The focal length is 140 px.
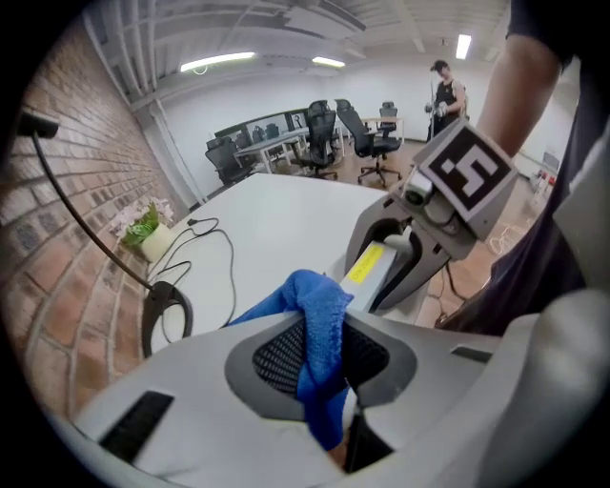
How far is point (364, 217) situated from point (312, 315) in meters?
0.120

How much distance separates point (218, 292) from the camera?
0.207m

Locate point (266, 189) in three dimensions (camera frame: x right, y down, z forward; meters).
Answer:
(-0.179, -0.173, 0.482)

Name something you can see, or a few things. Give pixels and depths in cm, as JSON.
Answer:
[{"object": "cloth", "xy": [321, 336], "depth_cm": 8.0}, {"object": "strip", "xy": [369, 265], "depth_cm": 13.8}]

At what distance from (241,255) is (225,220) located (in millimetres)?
194

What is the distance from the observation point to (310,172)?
230.2 centimetres

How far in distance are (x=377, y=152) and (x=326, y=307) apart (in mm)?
2043

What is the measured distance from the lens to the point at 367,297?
0.118m

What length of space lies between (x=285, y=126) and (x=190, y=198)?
10.119 feet

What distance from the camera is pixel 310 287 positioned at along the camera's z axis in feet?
0.359

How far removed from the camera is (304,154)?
6.107 ft

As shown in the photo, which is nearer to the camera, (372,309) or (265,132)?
(372,309)

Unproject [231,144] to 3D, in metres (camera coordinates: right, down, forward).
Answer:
(-1.611, -1.759, 2.188)

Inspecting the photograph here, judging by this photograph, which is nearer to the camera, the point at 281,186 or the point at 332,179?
the point at 281,186

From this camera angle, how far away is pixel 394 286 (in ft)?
0.439

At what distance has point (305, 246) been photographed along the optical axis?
9.77 inches

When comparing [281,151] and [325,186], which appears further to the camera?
[281,151]

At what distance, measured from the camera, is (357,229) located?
165mm
